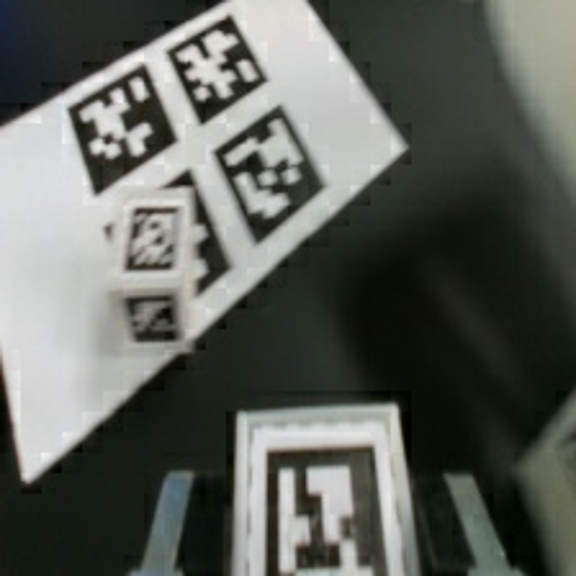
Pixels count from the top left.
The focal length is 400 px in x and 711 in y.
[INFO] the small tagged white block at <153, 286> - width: 3.0 cm
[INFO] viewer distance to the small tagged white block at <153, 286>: 16.3 cm
